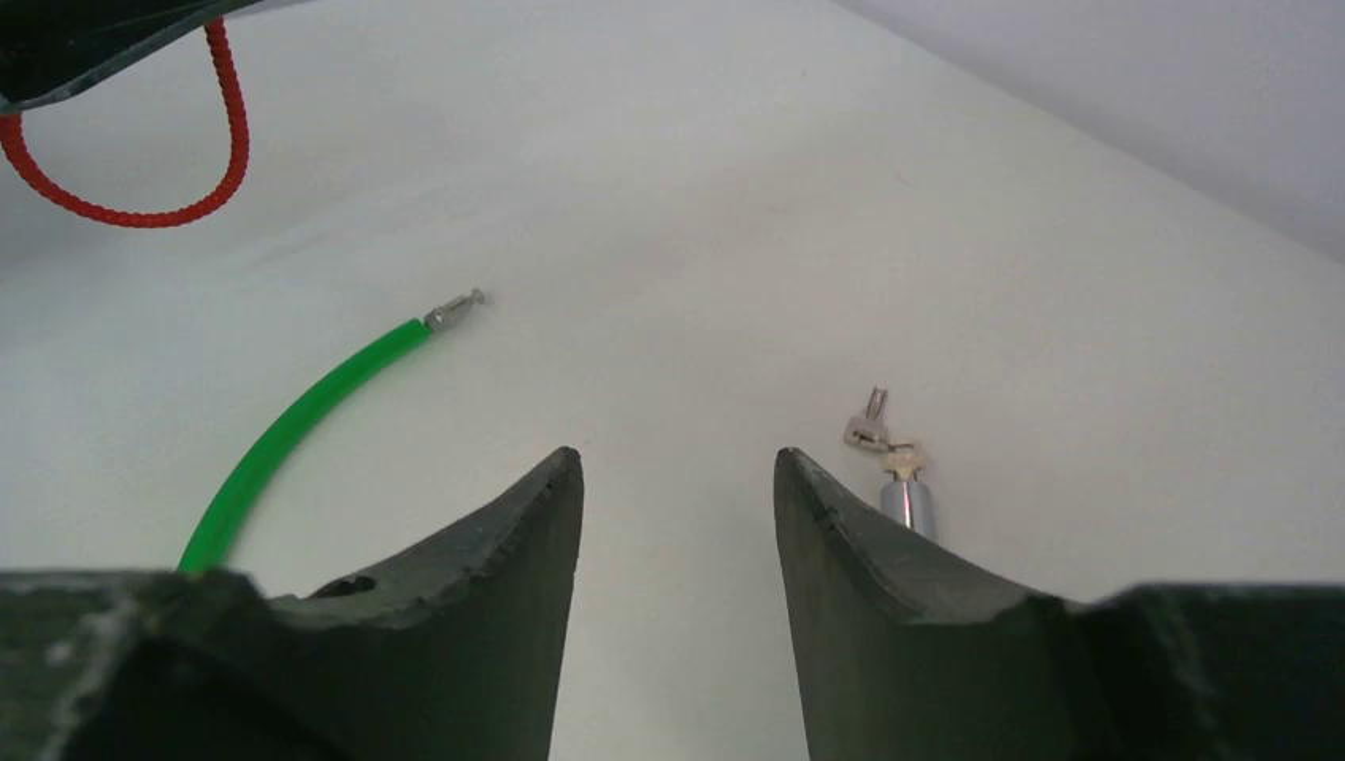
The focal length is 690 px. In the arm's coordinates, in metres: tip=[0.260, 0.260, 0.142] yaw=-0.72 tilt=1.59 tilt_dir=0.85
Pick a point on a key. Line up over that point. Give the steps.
Key: pixel (866, 432)
Spot straight below the gripper: (657, 667)
Gap right in the picture ≈ 0.097 m
Gap up in the picture ≈ 0.108 m
Picture right, in the arm's axes = (cos(yaw), sin(yaw)) = (cos(-0.72), sin(-0.72)) = (0.752, -0.659)
Picture up, in the arm's axes = (-sin(yaw), cos(yaw)) = (0.659, 0.752)
Move = gap right · picture right + gap up · picture up = 0.097 · (0.752, -0.659) + 0.108 · (0.659, 0.752) = (0.144, 0.017) m
Goal = tip + move = (0.260, 0.260) + (0.144, 0.017) = (0.404, 0.277) m
Distance to move = √(0.144² + 0.017²) = 0.145 m
Already lined up (within 0.02 m)? 0.145 ≥ 0.02, so no
